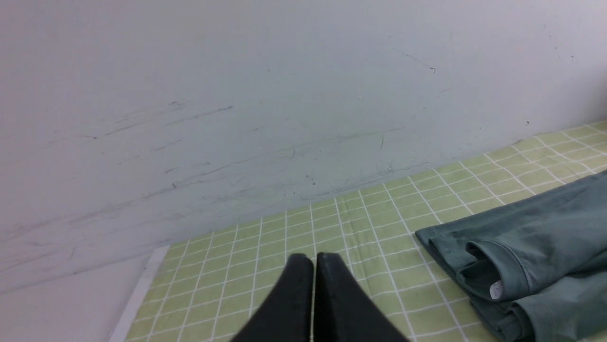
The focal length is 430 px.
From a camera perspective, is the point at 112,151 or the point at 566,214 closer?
the point at 566,214

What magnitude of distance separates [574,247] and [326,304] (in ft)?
1.448

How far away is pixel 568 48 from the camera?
0.759m

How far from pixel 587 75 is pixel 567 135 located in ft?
0.376

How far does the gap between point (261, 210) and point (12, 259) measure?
48.6cm

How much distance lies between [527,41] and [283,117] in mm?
442

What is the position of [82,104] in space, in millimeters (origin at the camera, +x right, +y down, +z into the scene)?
(-367, -118, 708)

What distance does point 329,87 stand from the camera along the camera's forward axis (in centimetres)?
73.7

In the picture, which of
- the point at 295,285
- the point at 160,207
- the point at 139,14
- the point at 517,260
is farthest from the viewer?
the point at 160,207

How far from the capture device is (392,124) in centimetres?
78.0

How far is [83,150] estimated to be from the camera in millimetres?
743

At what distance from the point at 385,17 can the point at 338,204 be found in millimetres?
329

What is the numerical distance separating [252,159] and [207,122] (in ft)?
0.342

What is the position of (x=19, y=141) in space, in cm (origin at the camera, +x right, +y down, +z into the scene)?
(-48.4, -5.9, 72.7)

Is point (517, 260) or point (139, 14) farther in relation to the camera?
point (139, 14)

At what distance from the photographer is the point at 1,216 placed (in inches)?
31.01

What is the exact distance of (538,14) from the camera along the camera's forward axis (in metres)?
0.726

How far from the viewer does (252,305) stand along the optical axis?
0.582 m

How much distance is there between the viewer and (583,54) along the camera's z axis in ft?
2.516

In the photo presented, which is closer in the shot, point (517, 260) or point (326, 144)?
point (517, 260)

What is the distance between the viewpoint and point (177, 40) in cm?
67.6

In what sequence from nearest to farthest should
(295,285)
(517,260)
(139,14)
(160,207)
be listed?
1. (295,285)
2. (517,260)
3. (139,14)
4. (160,207)

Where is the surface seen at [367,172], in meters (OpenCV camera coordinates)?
(0.117, -0.007, 0.814)
